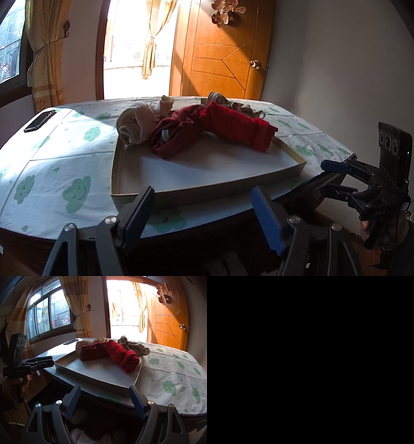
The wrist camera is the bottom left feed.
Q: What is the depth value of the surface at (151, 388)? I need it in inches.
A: 6.4 inches
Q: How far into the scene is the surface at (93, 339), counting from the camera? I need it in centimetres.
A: 71.5 centimetres
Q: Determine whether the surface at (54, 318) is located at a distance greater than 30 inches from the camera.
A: yes
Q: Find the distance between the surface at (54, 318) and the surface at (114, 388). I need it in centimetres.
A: 178.1 centimetres
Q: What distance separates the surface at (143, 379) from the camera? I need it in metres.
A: 0.198 metres
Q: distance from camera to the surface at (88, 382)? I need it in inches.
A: 7.6 inches
